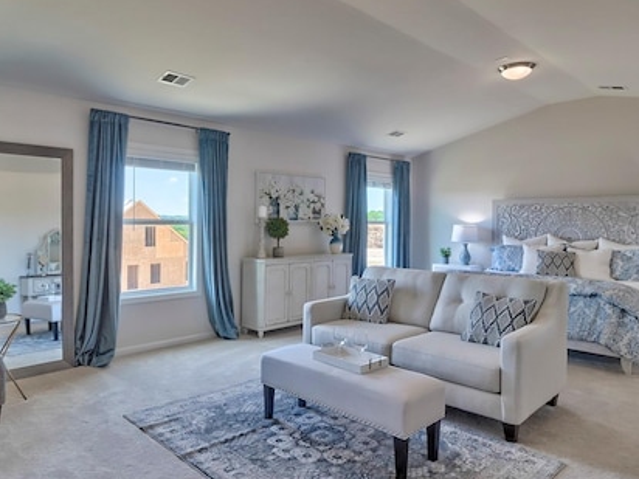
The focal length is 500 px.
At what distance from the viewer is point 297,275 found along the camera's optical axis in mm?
6053

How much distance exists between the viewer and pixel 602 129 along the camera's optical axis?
263 inches

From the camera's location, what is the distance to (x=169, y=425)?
3.07 m

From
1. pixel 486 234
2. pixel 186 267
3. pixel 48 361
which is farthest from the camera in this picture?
pixel 486 234

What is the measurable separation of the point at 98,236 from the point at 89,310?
2.26 feet

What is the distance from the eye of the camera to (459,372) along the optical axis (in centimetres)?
323

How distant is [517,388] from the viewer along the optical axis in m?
2.99

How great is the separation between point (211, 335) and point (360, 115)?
3081mm

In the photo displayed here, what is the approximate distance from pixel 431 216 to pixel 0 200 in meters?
6.15

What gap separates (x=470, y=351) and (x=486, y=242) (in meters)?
4.51

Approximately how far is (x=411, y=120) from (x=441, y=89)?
0.93 metres

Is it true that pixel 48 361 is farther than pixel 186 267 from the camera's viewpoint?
No

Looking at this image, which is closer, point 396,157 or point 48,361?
point 48,361

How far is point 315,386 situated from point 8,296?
7.81 feet

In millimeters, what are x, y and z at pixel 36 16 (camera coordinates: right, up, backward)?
(-1809, 1423, -3099)

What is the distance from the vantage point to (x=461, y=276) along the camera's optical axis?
162 inches

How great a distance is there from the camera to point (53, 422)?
307 centimetres

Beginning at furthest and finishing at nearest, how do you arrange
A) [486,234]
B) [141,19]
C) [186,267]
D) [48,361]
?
[486,234], [186,267], [48,361], [141,19]

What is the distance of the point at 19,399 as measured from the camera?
346 centimetres

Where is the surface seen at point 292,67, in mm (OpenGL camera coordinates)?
(-252, 1496, -4442)

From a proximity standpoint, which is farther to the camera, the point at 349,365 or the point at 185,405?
the point at 185,405

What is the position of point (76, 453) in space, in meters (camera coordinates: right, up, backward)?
(-1.39, -1.22, -2.67)

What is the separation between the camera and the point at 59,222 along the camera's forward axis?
4.24 m
